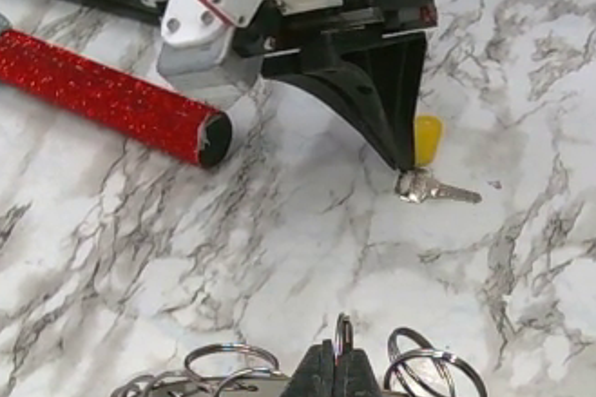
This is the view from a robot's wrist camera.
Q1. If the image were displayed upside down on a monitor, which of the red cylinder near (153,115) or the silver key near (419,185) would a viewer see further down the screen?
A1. the red cylinder

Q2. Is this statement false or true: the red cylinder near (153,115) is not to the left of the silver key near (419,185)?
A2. false

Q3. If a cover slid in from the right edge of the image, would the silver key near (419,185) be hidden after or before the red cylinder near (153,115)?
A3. before

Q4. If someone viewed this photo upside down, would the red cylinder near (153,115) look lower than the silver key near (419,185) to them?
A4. yes

